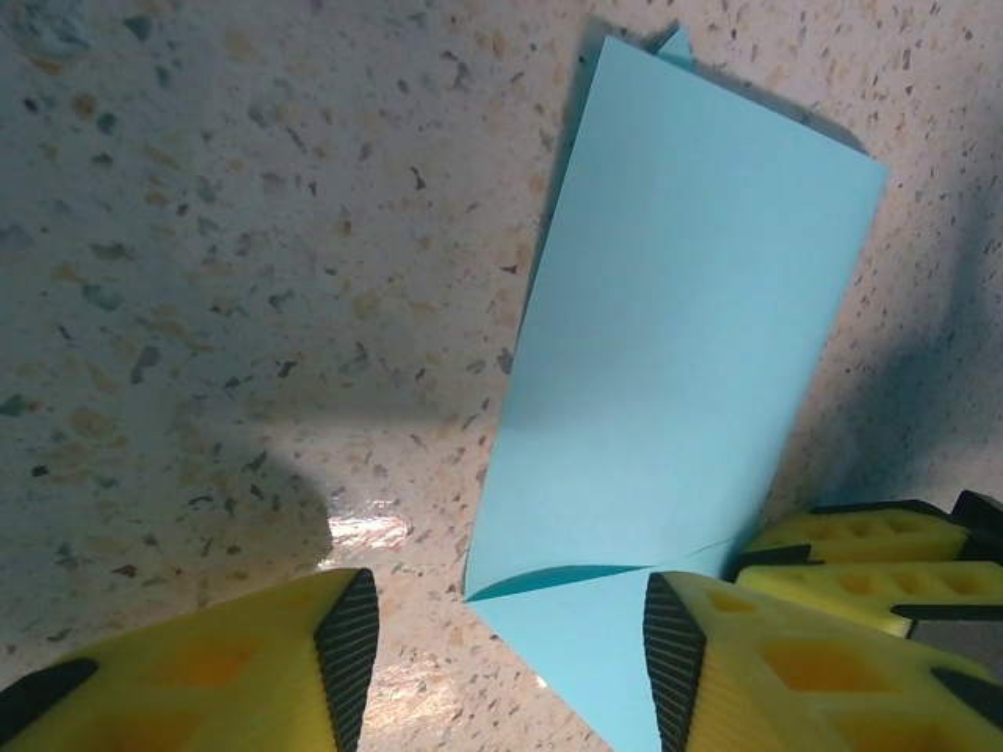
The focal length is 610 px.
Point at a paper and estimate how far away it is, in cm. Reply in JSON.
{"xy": [712, 220], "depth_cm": 12.3}
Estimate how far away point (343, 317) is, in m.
0.09
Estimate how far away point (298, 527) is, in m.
0.09
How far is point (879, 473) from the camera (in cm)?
21.9
